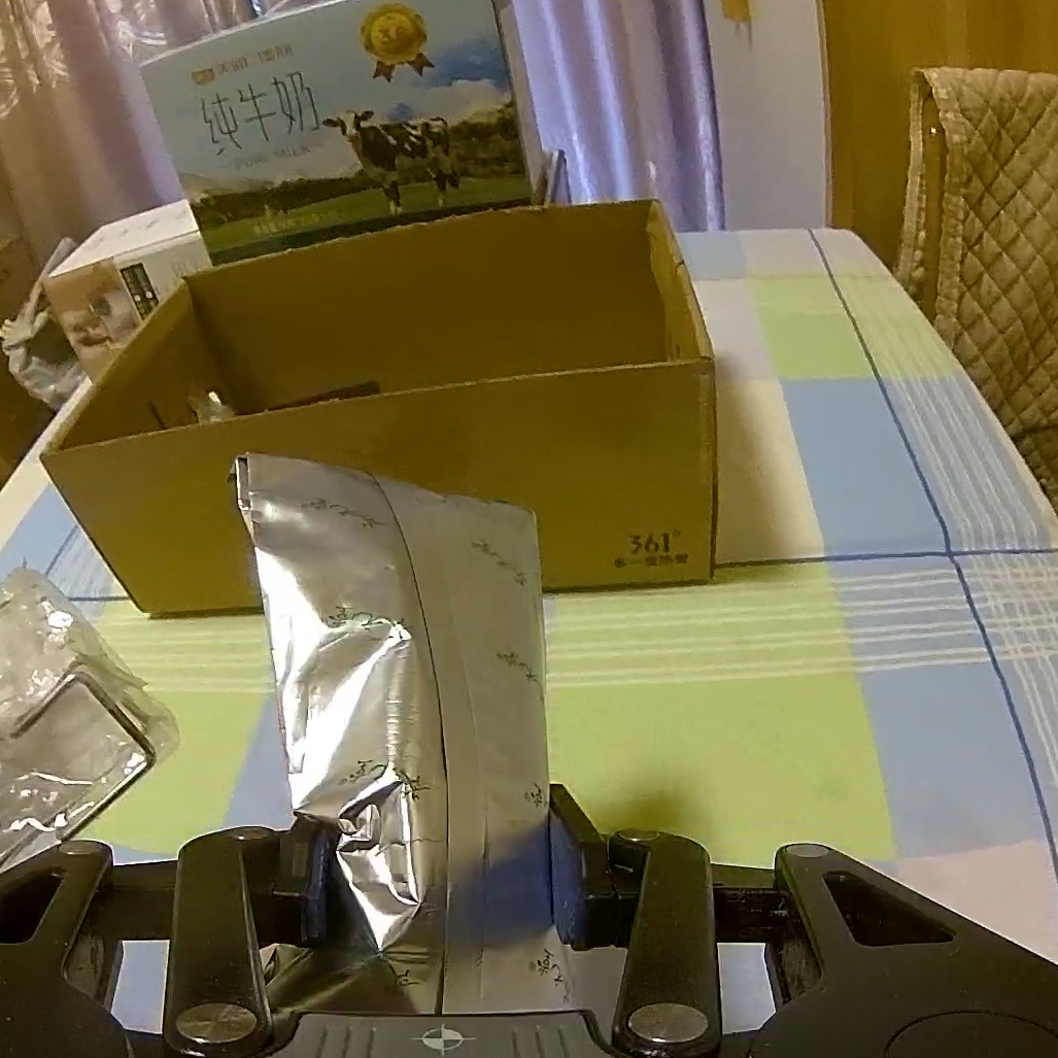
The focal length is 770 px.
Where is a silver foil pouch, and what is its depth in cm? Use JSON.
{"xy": [405, 625], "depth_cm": 12.5}
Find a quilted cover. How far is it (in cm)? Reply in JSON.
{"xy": [1029, 263], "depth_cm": 52.0}
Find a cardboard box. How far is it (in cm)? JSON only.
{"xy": [554, 421], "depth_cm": 31.4}
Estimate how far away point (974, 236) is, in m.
0.532
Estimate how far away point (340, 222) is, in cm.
54.2
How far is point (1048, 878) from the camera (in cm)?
22.7
